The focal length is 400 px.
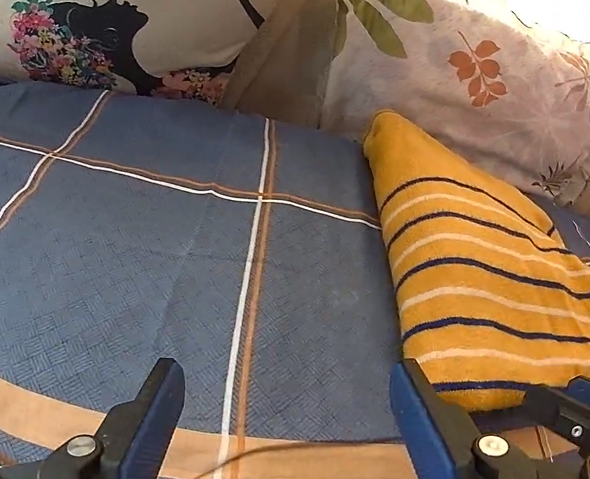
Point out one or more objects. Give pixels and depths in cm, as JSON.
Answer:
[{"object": "black silhouette", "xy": [117, 25], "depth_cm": 30.5}, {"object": "garment", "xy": [486, 278], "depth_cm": 24.1}, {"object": "bare bedspread", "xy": [81, 264], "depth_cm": 21.9}]

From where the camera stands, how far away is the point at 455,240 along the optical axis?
0.25 meters

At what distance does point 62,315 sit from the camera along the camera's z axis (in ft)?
0.62

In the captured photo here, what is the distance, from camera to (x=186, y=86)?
400mm

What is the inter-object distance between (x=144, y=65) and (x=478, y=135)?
0.39 meters

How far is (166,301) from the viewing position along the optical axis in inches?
8.60

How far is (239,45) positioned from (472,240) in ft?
0.95

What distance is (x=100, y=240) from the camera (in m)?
0.24

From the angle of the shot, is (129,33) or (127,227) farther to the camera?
(129,33)

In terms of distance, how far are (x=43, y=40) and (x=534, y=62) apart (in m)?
0.53

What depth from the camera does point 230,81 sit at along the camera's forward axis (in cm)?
46.4

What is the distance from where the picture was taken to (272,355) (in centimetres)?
21.0

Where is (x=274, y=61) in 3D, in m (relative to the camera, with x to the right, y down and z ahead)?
(-0.024, -0.216, 0.455)

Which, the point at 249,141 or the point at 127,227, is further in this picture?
the point at 249,141

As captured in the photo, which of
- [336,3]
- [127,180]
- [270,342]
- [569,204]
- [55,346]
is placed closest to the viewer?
[55,346]

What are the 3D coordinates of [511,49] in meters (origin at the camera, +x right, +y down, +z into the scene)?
(0.244, -0.217, 0.369)

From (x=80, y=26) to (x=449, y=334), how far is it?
0.39m

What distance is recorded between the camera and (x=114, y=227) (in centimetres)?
25.0
